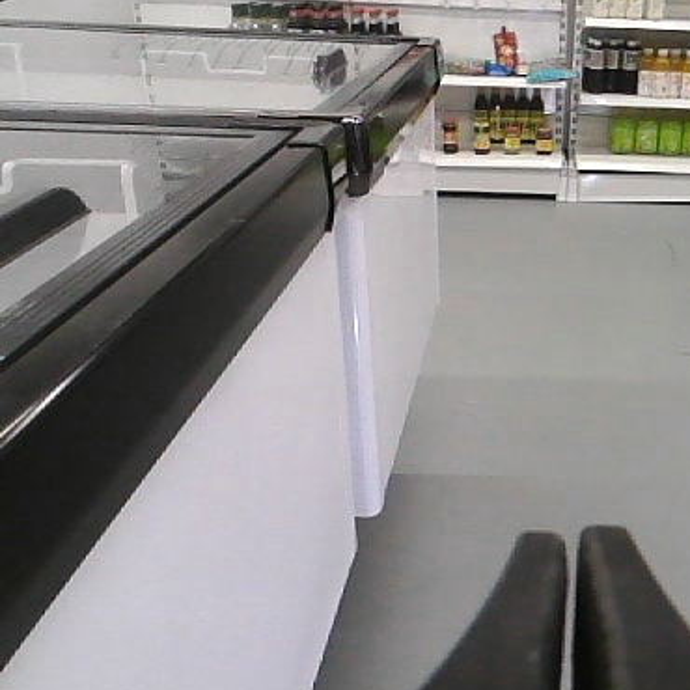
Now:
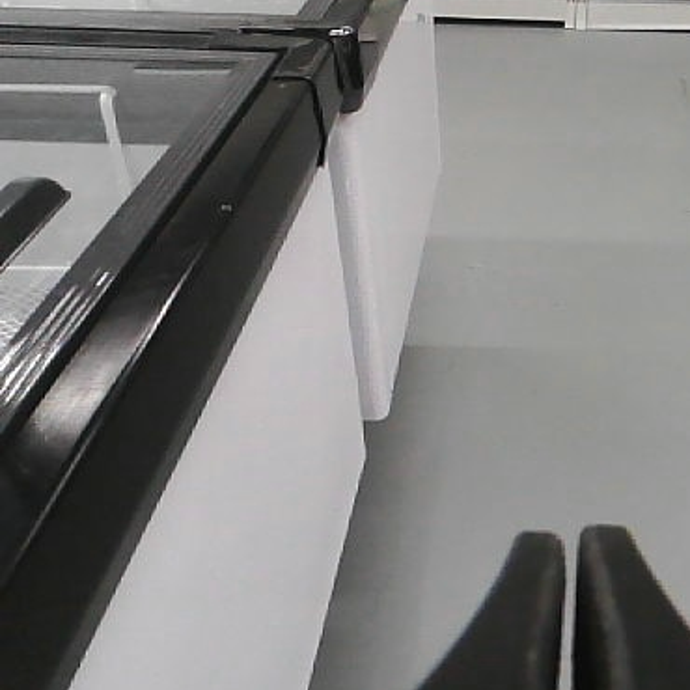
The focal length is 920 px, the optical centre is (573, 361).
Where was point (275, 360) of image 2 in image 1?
[274, 398]
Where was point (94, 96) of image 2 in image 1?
[116, 168]
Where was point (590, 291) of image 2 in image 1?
[584, 424]
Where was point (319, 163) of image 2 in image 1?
[327, 227]
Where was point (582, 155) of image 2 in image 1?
[575, 305]
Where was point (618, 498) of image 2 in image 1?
hidden
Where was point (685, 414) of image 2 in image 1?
[682, 539]
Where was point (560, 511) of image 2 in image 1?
hidden
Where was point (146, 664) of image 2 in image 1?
[126, 640]
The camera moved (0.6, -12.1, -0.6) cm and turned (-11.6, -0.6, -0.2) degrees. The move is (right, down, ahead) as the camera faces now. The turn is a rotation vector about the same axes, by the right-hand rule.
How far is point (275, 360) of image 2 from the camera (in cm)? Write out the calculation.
In image 1: (274, 398)
Lens distortion: small
With the camera's turn undone = (274, 398) rotated by (11.6, 0.6, 0.2) degrees = (281, 210)
Disparity in y = 210 - 360 = -150 px
Pixels from centre = 210 - 361 = -151 px
Depth = (focal length × move down - pixels from centre × move ahead) / disparity = (920 × (-12.1) - (-151) × (-0.6)) / (-150) = (-11132 - 90.6) / (-150) = -11222.6 / (-150) = 74.8 cm
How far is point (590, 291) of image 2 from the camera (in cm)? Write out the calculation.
In image 1: (584, 424)
Lens distortion: small
With the camera's turn undone = (584, 424) rotated by (11.6, 0.6, 0.2) degrees = (594, 237)
Disparity in y = 237 - 291 = -54 px
Pixels from centre = 237 - 361 = -124 px
Depth = (focal length × move down - pixels from centre × move ahead) / disparity = (920 × (-12.1) - (-124) × (-0.6)) / (-54) = (-11132 - 74.4) / (-54) = -11206.4 / (-54) = 207.5 cm
